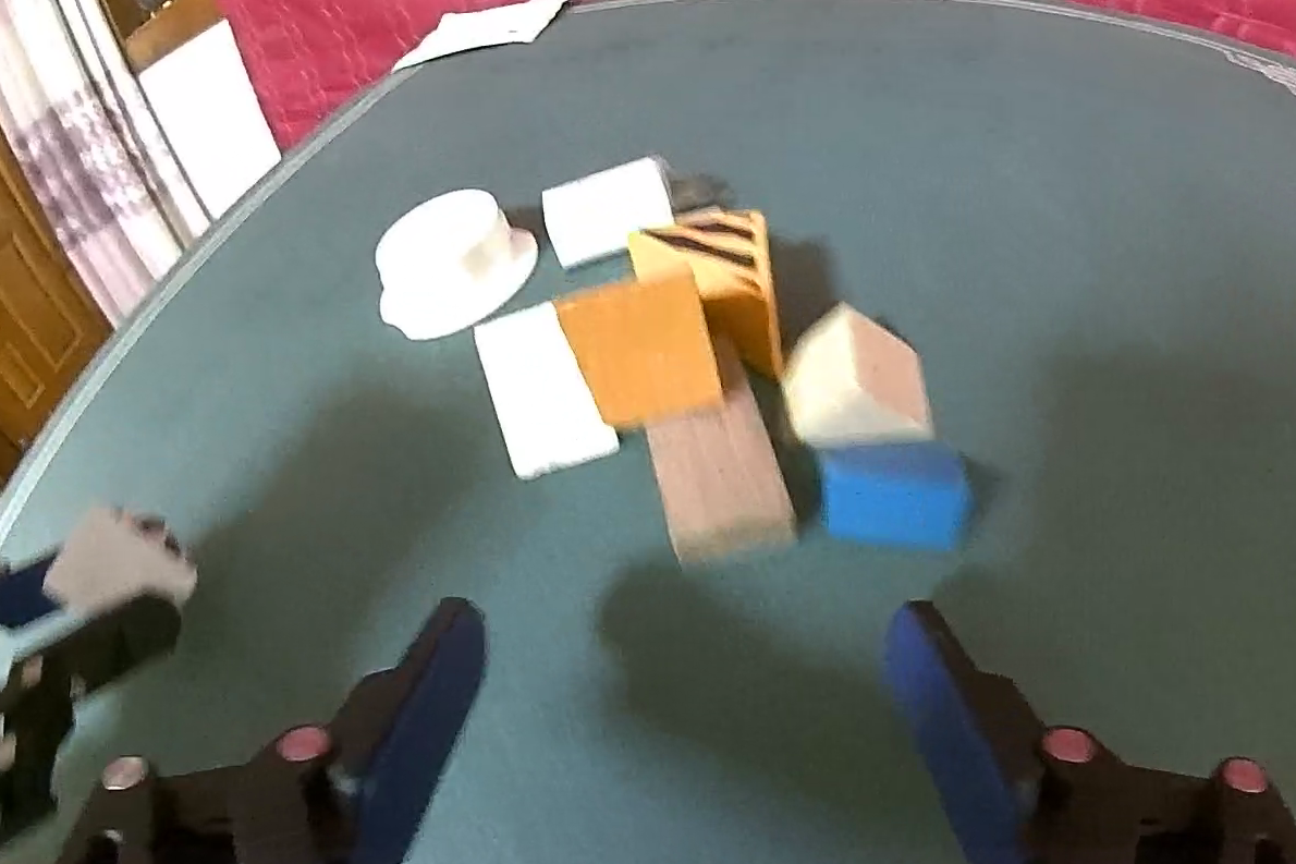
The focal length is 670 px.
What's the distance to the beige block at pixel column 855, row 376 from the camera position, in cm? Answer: It's 15.4 cm away.
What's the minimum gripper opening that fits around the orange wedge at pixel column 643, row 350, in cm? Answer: Something like 3.0 cm.
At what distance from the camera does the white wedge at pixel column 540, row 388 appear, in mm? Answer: Roughly 175 mm from the viewpoint.
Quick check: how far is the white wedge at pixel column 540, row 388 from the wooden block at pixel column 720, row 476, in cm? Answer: Straight line: 5.7 cm.
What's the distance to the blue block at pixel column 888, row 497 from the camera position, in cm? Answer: Somewhere near 13.7 cm.
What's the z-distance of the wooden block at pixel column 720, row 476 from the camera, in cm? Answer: Roughly 14.8 cm from the viewpoint.
